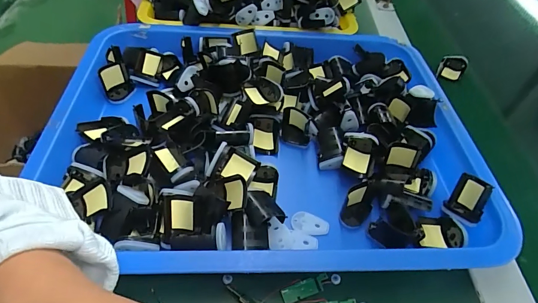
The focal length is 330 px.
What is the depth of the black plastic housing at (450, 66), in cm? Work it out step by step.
Edges: (437, 68), (466, 68)
Real size ≈ 4.5 cm
Apparent size = 466 − 437 = 29 px
Depth = focal length × real size ÷ apparent size = 330 × 4.5 ÷ 29 = 51.2 cm
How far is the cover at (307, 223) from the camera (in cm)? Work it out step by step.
Edges: (291, 217), (329, 230)
Real size ≈ 3.8 cm
Apparent size = √((329 − 291)² + (230 − 217)²) = 40 px
Depth = focal length × real size ÷ apparent size = 330 × 3.8 ÷ 40 = 31.4 cm
